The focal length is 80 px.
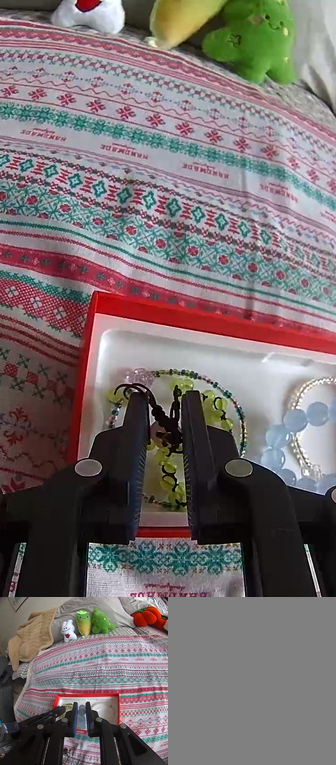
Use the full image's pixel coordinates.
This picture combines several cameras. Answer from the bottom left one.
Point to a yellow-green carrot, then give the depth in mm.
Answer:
[84,624], 479 mm

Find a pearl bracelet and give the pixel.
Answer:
(103, 703)

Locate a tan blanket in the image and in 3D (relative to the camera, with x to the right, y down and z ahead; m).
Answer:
[31,638], at (-0.621, -0.519, 0.700)

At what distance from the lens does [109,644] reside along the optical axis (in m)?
0.347

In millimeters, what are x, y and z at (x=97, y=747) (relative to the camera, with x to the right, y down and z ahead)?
(38, 179, 159)

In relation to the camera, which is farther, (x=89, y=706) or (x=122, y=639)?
(x=122, y=639)

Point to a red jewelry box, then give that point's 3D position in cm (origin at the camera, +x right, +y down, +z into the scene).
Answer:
[118,708], at (8.3, 6.5, 17.2)

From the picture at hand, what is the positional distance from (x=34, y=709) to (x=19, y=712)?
196mm

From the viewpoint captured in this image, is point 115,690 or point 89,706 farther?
point 115,690

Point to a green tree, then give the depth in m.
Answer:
(101, 622), 0.439 m

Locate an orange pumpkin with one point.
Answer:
[145, 617]

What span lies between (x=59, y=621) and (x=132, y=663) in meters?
0.708

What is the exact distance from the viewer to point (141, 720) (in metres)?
0.159

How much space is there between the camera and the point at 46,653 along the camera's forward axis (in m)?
0.535

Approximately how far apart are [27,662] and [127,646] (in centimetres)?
105.7

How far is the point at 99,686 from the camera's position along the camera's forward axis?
267 mm

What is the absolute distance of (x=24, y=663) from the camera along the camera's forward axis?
2.826 ft

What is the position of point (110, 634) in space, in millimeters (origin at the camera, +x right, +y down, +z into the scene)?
(175, -309, 445)

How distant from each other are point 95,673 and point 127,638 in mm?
273

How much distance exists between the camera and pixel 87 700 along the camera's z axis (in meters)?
0.217

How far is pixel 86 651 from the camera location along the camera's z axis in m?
0.392

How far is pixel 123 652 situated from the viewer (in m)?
0.308
